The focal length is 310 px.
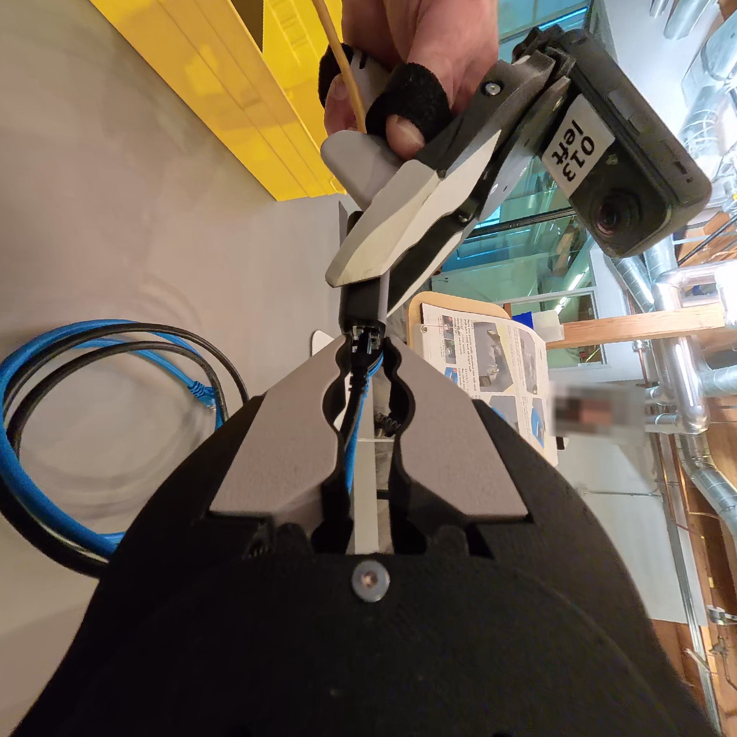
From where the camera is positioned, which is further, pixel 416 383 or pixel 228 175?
pixel 228 175

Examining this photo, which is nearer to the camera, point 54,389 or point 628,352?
point 54,389

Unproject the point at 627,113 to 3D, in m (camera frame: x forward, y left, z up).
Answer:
(0.141, -0.118, 0.116)

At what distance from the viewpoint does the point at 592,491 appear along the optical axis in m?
3.933

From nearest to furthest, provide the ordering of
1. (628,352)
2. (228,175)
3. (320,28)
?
1. (228,175)
2. (320,28)
3. (628,352)

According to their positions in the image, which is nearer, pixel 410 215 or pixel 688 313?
pixel 410 215

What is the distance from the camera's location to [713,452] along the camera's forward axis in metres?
3.119

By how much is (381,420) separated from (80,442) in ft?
7.263

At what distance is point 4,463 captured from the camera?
0.424 ft

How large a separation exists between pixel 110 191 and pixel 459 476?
310 mm

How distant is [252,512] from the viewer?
0.063 metres

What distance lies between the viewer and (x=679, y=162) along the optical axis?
135 millimetres

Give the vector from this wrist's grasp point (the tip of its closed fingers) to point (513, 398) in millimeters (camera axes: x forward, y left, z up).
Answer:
(395, -255, -68)

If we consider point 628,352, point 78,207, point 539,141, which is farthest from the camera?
point 628,352

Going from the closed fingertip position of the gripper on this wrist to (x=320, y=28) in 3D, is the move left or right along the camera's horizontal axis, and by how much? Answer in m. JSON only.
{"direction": "left", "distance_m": 0.063}

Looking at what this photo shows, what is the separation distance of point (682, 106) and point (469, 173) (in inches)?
162.10

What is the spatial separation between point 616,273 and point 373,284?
4.578 m

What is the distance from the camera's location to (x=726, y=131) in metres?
2.362

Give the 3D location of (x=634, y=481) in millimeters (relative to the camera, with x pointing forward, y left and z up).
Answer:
(3797, -3264, -1393)

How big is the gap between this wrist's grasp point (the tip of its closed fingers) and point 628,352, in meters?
4.475

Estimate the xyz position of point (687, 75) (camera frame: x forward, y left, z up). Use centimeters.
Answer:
(252.6, -260.7, 239.4)

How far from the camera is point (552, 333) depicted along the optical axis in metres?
1.632

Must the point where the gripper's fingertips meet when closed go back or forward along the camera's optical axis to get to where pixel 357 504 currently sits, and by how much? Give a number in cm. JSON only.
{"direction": "forward", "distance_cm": 45.5}

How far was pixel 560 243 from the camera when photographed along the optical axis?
4.860 metres

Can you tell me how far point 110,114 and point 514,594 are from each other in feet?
1.207

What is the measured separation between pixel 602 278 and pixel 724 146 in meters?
1.507

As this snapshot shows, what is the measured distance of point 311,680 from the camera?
0.131 feet
